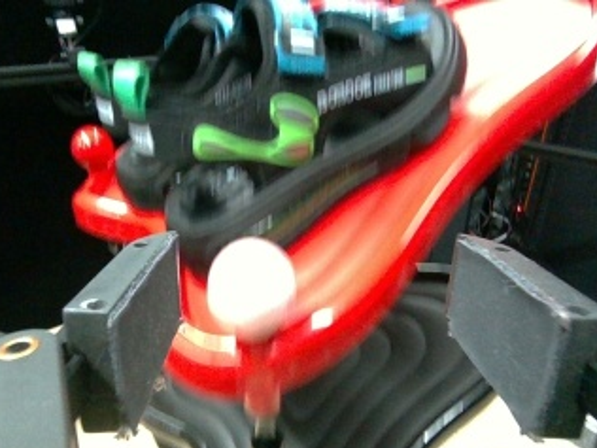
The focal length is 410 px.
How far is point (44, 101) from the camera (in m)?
1.048
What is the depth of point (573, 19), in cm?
21.3
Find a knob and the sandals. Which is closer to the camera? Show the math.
Knob: pixel (250, 284), depth ≈ 14.2 cm
Sandals: pixel (289, 104), depth ≈ 17.1 cm
Compare the depths: 14.2 < 17.1
Closer: knob
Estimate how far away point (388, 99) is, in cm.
19.0
